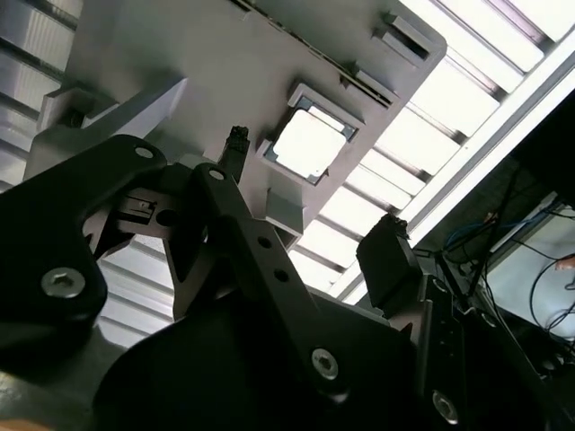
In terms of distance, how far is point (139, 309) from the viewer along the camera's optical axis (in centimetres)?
38.8

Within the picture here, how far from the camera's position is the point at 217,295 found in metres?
0.094

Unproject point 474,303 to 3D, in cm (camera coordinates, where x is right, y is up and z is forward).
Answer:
(56.2, -26.8, 105.3)

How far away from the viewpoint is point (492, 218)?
1.211 m

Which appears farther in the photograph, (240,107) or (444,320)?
(240,107)

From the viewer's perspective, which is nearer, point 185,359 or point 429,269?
point 185,359

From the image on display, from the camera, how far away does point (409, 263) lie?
125 millimetres

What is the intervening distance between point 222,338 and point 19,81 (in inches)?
11.53

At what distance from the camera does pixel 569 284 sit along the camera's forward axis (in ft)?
4.261

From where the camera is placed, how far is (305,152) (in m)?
0.264

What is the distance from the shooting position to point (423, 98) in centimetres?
26.1

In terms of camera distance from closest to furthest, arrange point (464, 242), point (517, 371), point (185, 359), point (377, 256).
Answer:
1. point (185, 359)
2. point (517, 371)
3. point (377, 256)
4. point (464, 242)

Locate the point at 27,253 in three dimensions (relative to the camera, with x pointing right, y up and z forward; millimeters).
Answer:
(-45, -7, 61)

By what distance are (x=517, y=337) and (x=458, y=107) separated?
1.735 meters

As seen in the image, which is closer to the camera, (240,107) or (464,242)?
(240,107)

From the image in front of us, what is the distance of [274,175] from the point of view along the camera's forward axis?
0.953 ft

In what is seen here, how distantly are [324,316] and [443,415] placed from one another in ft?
0.090

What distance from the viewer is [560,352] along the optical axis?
162.2 cm

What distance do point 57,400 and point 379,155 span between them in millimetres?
270

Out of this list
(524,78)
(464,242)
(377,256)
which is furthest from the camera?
(464,242)

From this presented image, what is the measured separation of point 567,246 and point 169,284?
1361mm

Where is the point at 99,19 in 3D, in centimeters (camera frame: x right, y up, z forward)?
(-12.3, 12.8, 23.2)

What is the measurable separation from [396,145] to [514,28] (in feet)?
0.348
